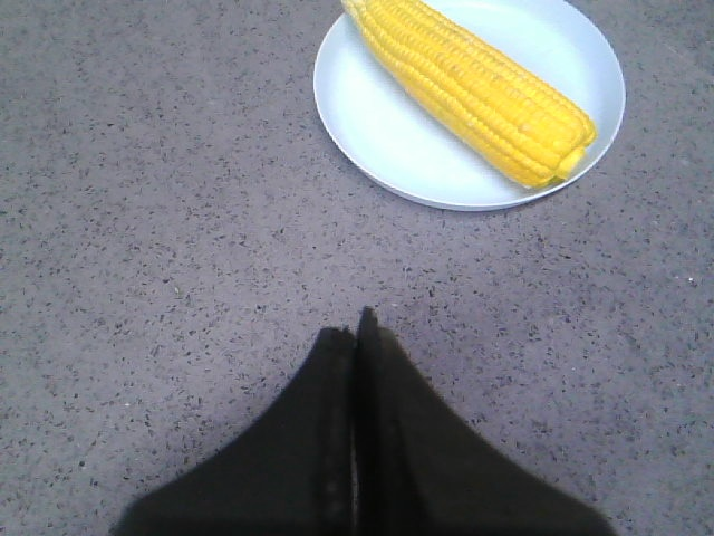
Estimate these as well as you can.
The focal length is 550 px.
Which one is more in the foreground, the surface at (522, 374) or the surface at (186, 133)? surface at (522, 374)
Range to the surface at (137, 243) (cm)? 30.6
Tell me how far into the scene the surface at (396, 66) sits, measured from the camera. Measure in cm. 32.0
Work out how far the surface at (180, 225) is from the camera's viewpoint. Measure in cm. 31.1
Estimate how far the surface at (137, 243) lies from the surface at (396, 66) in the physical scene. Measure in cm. 17.9
